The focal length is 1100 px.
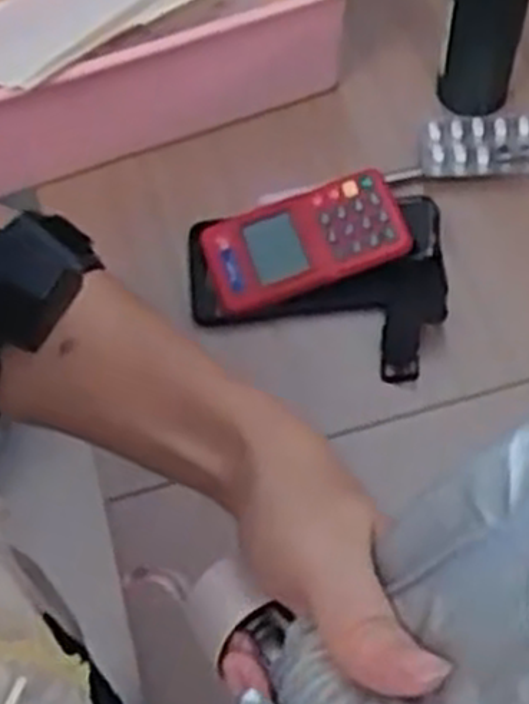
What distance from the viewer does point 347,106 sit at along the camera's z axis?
2.585 ft

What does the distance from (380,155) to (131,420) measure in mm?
420

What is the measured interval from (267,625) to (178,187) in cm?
47.4

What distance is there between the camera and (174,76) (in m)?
0.731

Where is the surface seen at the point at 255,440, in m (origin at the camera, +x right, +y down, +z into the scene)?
(-0.003, 0.030, 0.374)

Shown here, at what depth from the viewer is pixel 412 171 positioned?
0.757m

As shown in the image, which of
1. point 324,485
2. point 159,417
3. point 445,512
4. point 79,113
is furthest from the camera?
point 79,113

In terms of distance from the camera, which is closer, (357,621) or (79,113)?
(357,621)

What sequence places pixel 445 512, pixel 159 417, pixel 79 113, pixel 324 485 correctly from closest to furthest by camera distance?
pixel 445 512 < pixel 324 485 < pixel 159 417 < pixel 79 113

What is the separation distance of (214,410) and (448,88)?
46.6cm

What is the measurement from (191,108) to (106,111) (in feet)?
0.229

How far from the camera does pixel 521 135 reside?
2.483 ft

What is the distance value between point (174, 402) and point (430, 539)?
114mm

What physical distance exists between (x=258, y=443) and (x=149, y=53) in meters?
0.398

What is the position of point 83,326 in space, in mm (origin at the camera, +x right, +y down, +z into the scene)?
(-67, -10, 412)

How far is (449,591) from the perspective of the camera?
31.3cm

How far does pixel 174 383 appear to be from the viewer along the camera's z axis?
39.5 cm

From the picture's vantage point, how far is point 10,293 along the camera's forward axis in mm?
377

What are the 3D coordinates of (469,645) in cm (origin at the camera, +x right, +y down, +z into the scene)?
(5.6, 8.0, 30.6)

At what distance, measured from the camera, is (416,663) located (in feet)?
0.994

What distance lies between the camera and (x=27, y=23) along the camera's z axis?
82.2cm

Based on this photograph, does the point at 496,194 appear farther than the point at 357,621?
Yes
